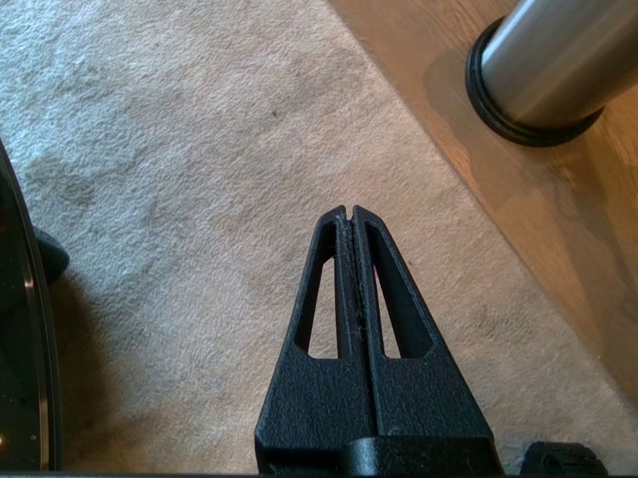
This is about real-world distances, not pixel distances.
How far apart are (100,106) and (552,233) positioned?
74.5cm

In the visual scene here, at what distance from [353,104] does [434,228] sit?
236mm

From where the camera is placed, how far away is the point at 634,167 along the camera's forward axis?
0.72 m

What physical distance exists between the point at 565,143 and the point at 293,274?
48.8 centimetres

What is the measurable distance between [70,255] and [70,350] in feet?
0.47

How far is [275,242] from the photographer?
679mm

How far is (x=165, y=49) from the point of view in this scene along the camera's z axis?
72.8 cm

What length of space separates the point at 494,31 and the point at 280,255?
1.624 ft

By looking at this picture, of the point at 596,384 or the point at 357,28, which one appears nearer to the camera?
the point at 596,384

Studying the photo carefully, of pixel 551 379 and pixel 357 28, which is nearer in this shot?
pixel 551 379

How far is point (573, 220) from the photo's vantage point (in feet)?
2.31

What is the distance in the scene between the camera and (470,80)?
2.397 feet

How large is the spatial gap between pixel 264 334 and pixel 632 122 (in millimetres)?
685

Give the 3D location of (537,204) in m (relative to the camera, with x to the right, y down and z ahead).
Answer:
(0.343, -0.054, 0.707)

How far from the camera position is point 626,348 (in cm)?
67.3

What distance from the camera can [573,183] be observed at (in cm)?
71.5

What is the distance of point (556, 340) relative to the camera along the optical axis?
0.67 m

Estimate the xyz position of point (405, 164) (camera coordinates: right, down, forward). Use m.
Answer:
(0.135, -0.117, 0.707)

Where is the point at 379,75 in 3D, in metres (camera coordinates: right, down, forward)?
(0.097, -0.266, 0.732)

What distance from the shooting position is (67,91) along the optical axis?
0.71 m
